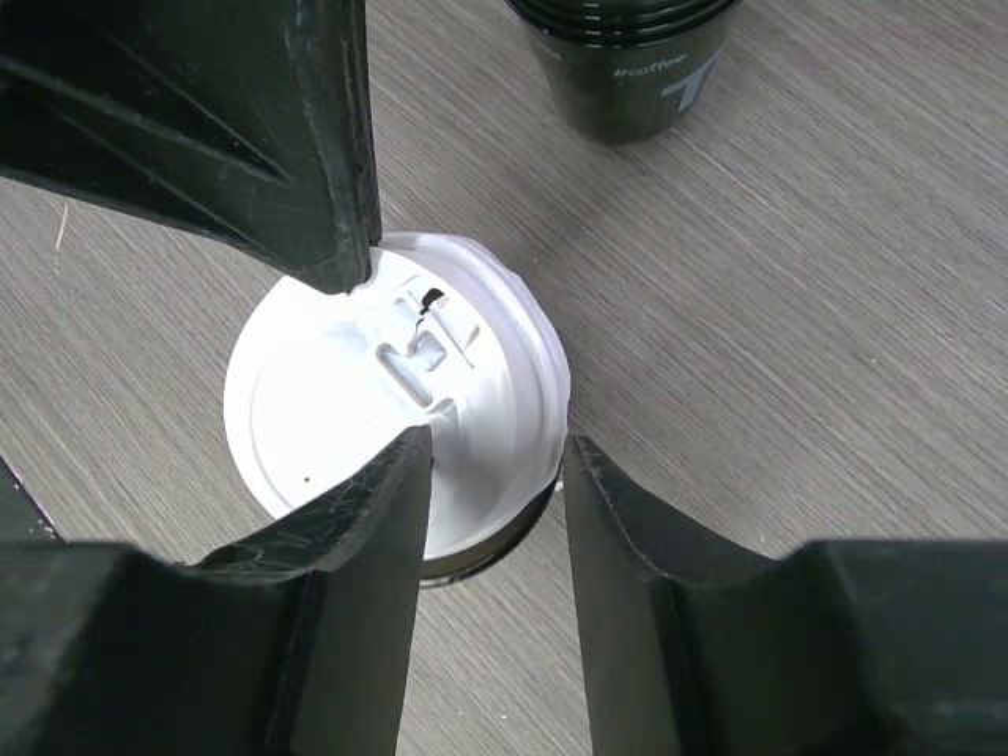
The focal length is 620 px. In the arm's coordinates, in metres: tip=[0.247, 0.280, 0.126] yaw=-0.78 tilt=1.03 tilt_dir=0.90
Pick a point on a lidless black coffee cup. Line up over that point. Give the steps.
Lidless black coffee cup: pixel (627, 63)
Where the gripper would land: (494, 451)
Offset right in the image: about 0.035 m
Offset up in the image: about 0.116 m
Image right, in the arm's axes = (cos(yaw), sin(yaw)) = (cos(-0.78), sin(-0.78)) = (0.711, -0.703)
Image up, in the arm's axes = (-sin(yaw), cos(yaw)) = (0.703, 0.711)
Move = offset right * image right + offset up * image up = 0.035 * (0.711, -0.703) + 0.116 * (0.703, 0.711) = (0.106, 0.058) m
Target = tip + move = (0.247, 0.280) + (0.106, 0.058) = (0.353, 0.338) m
Length of the move = sqrt(0.106^2 + 0.058^2) = 0.121 m
Lined up already (within 0.02 m)? 0.121 >= 0.02, so no
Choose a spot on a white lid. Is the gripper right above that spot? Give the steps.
White lid: pixel (331, 374)
Where the gripper would land: (494, 451)
Offset right in the image: about -0.042 m
Offset up in the image: about 0.019 m
Image right, in the arm's axes = (cos(yaw), sin(yaw)) = (cos(-0.78), sin(-0.78)) = (0.711, -0.703)
Image up, in the arm's axes = (-sin(yaw), cos(yaw)) = (0.703, 0.711)
Move = offset right * image right + offset up * image up = -0.042 * (0.711, -0.703) + 0.019 * (0.703, 0.711) = (-0.017, 0.043) m
Target = tip + move = (0.247, 0.280) + (-0.017, 0.043) = (0.230, 0.323) m
Length of the move = sqrt((-0.017)^2 + 0.043^2) = 0.046 m
Lined up (within 0.02 m)? 0.046 >= 0.02, so no
